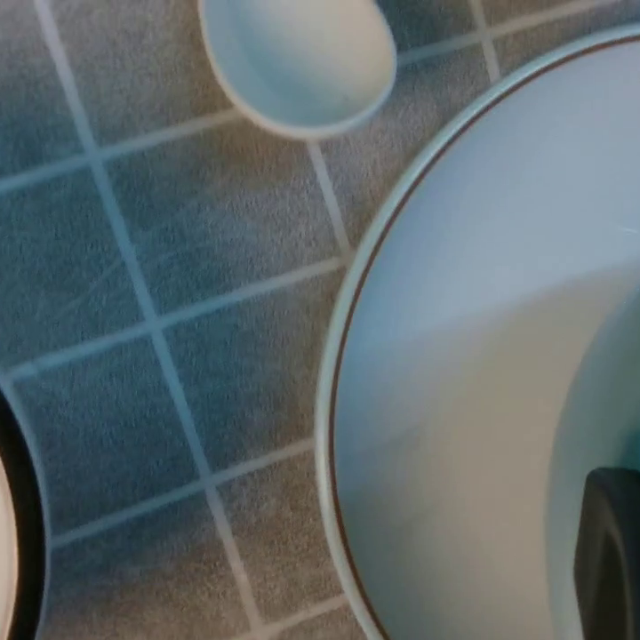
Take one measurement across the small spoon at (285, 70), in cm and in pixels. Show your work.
Real span ~ 3.7 cm
Edge pixels: (212, 70), (396, 70)
Span in pixels = 396 - 212 = 184 px
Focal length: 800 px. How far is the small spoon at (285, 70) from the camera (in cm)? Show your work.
Distance = focal length * real span / span in pixels = 800 * 3.7 / 184 = 16.1 cm
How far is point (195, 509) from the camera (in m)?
0.185
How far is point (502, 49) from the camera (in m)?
0.190
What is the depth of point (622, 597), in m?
0.091
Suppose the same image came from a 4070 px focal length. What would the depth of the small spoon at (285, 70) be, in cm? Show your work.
Distance = focal length * real span / span in pixels = 4070 * 3.7 / 184 = 81.8 cm
